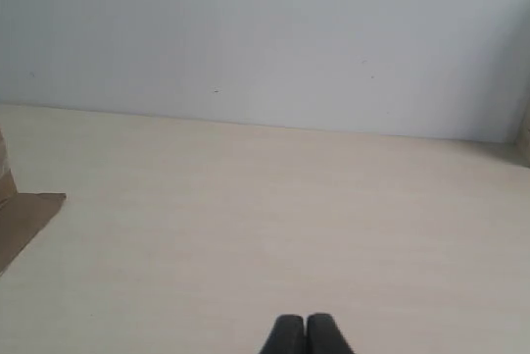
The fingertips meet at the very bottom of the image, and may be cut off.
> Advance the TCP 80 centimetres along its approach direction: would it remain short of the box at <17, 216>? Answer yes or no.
no
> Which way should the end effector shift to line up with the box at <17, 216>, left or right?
left
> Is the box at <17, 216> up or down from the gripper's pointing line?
down
